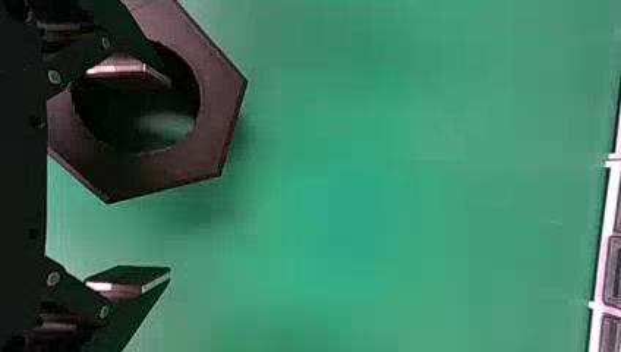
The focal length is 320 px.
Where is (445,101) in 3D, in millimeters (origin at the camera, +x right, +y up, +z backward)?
(128, 74, -302)

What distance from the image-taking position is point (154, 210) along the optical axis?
0.763 feet

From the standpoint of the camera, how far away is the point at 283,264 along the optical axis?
0.258 metres

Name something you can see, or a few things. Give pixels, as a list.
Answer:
- nut [216, 132]

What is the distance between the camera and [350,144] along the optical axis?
0.276 meters

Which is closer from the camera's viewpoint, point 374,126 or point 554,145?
point 374,126

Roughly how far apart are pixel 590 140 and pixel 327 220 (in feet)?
1.062

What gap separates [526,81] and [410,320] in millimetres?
272

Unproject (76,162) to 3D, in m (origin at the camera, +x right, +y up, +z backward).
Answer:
(-0.125, 0.009, -0.166)

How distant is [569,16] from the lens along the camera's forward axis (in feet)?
1.123

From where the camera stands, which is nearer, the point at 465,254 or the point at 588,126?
the point at 465,254

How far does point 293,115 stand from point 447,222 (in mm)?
176

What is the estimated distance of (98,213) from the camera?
0.732 ft

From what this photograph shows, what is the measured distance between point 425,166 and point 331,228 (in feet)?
0.350

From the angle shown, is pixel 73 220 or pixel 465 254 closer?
pixel 73 220

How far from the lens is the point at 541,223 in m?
0.330

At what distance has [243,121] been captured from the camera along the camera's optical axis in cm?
25.2

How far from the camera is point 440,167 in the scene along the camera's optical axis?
0.299 meters
